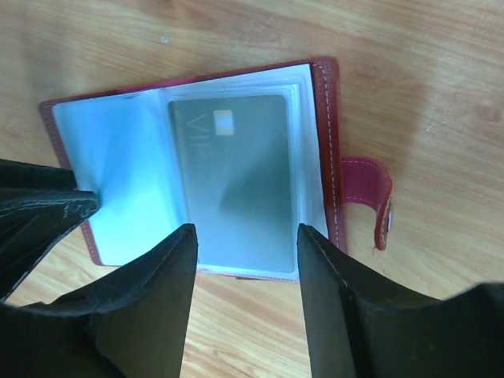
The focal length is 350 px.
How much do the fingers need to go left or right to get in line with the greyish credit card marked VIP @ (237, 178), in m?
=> Right: 0.002 m.
